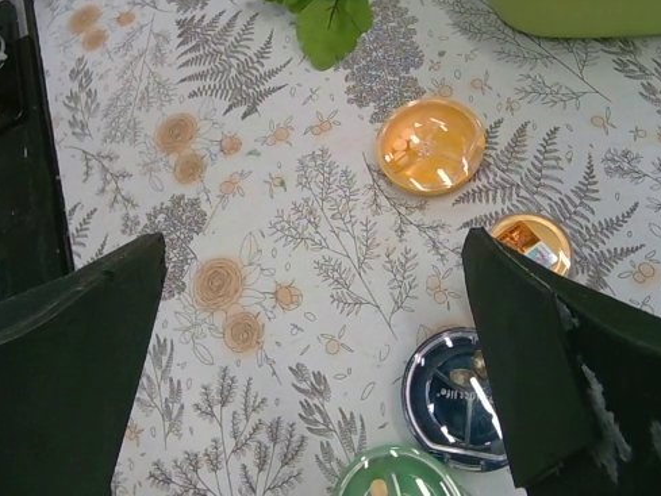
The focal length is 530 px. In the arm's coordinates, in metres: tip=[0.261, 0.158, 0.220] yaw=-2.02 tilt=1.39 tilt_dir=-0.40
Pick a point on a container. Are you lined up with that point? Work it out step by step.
Container: pixel (431, 141)
Where the gripper would land if lowered straight down: (402, 371)
Gap right in the image ~ 0.032 m
Gap up in the image ~ 0.152 m
Image right, in the arm's axes = (cos(yaw), sin(yaw)) = (cos(-2.02), sin(-2.02)) = (-0.434, -0.901)
Image up, in the arm's axes = (-sin(yaw), cos(yaw)) = (0.901, -0.434)
Move = gap right * image right + gap up * image up = 0.032 * (-0.434, -0.901) + 0.152 * (0.901, -0.434) = (0.123, -0.095) m
New position = tip + move = (0.261, 0.158) + (0.123, -0.095) = (0.384, 0.063) m
Distance to move = sqrt(0.123**2 + (-0.095)**2) = 0.155 m
Lined up (within 0.02 m)? 0.155 >= 0.02, so no
